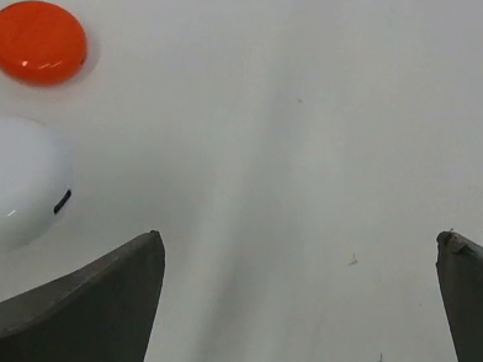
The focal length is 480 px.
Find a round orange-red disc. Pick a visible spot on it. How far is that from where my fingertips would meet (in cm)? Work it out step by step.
Where the fingertips would meet: at (299, 242), depth ~ 14.9 cm
Round orange-red disc: at (36, 38), depth ~ 25.2 cm
Forward = object depth - fingertip depth = 25.2 - 14.9 = 10.3 cm
Right of the fingertips ~ -14.1 cm
Down from the fingertips ~ -9.6 cm
Straight-line distance = sqrt(forward**2 + right**2 + down**2) = sqrt(10.3**2 + (-14.1)**2 + (-9.6)**2) = 19.9 cm
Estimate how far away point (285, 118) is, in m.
0.30
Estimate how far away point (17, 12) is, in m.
0.26
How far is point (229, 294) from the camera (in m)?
0.26
